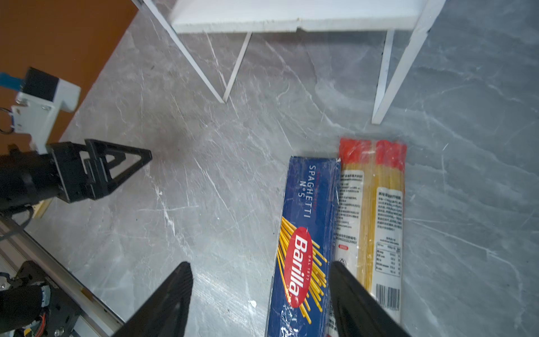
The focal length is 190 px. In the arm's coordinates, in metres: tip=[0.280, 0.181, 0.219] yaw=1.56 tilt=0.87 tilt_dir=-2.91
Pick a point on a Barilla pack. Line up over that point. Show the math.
Barilla pack: at (298, 310)
Going straight down, the gripper lands at: (296, 253)
Error right in the image ~ -0.001 m
Error up in the image ~ -0.056 m
Image right, in the arm's axes = (cos(yaw), sin(yaw)) = (cos(1.56), sin(1.56)) = (0.011, 1.000)
Image up, in the arm's axes = (-sin(yaw), cos(yaw)) = (-1.000, 0.011)
Move = error right * image right + error up * image up = -0.001 * (0.011, 1.000) + (-0.056) * (-1.000, 0.011) = (0.056, -0.002) m
New position = tip + move = (0.280, 0.181) + (0.056, -0.002) = (0.336, 0.179) m
Distance to move = sqrt(0.056**2 + (-0.002)**2) = 0.056 m
Already lined up (within 0.02 m)? 0.056 >= 0.02, so no
